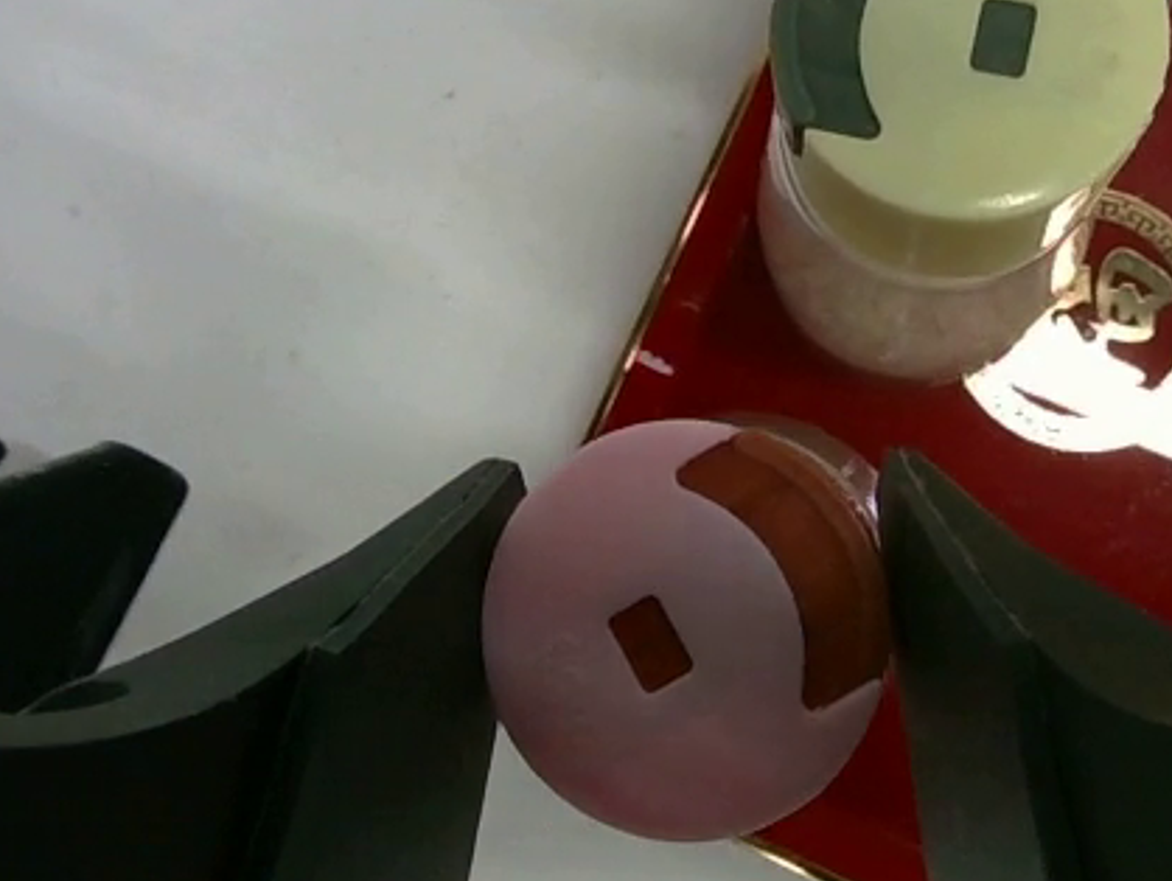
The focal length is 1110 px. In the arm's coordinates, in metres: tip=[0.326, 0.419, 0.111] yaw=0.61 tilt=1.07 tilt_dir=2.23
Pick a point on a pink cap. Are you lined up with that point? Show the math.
Pink cap: at (685, 607)
Where the gripper would land, going straight down: (700, 481)
Error right in the picture: about 0.003 m
Error up in the picture: about -0.015 m
Picture right, in the arm's axes = (cos(yaw), sin(yaw)) = (cos(0.61), sin(0.61)) = (0.820, 0.573)
Picture up, in the arm's axes = (-sin(yaw), cos(yaw)) = (-0.573, 0.820)
Move = error right * picture right + error up * picture up = 0.003 * (0.820, 0.573) + (-0.015) * (-0.573, 0.820) = (0.011, -0.011) m
Goal = tip + move = (0.326, 0.419) + (0.011, -0.011) = (0.337, 0.408) m
Length of the move = sqrt(0.011^2 + (-0.011)^2) = 0.016 m
Lined up (within 0.02 m)? 0.016 < 0.02, so yes
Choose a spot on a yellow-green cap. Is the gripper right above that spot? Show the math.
Yellow-green cap: at (971, 7)
Where the gripper would land, going straight down: (700, 481)
Error right in the picture: about 0.037 m
Error up in the picture: about 0.053 m
Picture right, in the arm's axes = (cos(yaw), sin(yaw)) = (cos(0.61), sin(0.61)) = (0.820, 0.573)
Picture up, in the arm's axes = (-sin(yaw), cos(yaw)) = (-0.573, 0.820)
Move = error right * picture right + error up * picture up = 0.037 * (0.820, 0.573) + 0.053 * (-0.573, 0.820) = (0.000, 0.065) m
Goal = tip + move = (0.326, 0.419) + (0.000, 0.065) = (0.326, 0.484) m
Length of the move = sqrt(0.000^2 + 0.065^2) = 0.065 m
Lined up (within 0.02 m)? 0.065 >= 0.02, so no
